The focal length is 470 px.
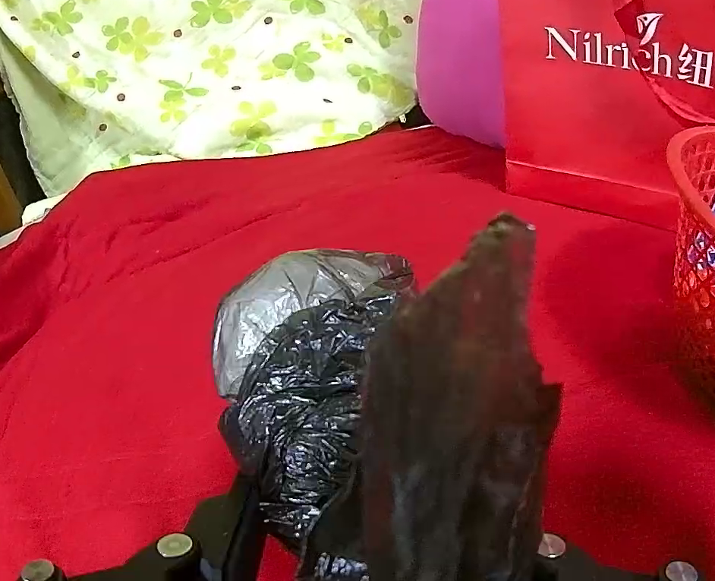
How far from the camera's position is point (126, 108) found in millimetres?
800

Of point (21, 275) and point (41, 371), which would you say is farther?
point (21, 275)

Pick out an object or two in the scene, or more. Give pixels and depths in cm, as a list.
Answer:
- red plush bedspread (111, 348): 44.4 cm

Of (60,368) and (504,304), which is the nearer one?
(504,304)

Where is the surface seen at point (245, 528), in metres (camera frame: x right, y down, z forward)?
(-0.022, 0.046, 0.081)

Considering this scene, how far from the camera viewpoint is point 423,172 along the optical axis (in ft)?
1.976

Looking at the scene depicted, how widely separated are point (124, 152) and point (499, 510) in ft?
3.534

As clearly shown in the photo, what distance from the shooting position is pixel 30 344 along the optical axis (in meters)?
0.506

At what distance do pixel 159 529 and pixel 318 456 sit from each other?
0.817ft

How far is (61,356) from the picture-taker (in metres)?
0.459

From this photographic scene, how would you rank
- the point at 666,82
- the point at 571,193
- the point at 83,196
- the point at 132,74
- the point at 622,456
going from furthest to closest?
1. the point at 132,74
2. the point at 83,196
3. the point at 571,193
4. the point at 666,82
5. the point at 622,456

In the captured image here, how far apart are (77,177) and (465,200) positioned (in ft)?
3.100

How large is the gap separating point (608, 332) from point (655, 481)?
0.127 metres

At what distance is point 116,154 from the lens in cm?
94.3

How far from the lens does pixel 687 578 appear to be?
0.056 meters

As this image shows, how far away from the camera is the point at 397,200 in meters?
0.536

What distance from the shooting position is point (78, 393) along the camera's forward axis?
39.8cm

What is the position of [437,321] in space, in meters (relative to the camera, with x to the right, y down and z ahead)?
(0.011, 0.004, 0.064)
